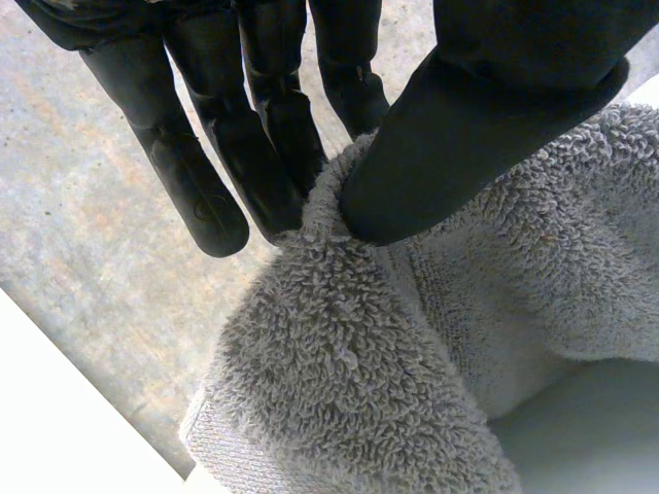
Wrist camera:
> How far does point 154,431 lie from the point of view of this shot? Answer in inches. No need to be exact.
Roughly 27 in.
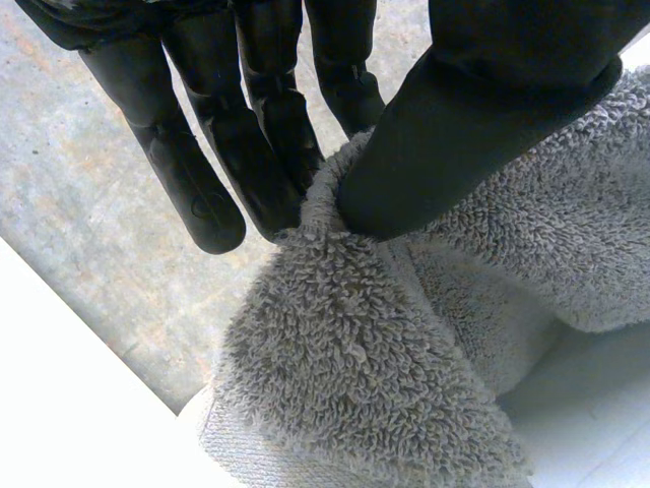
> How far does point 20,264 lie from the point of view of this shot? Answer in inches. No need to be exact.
Roughly 24 in.
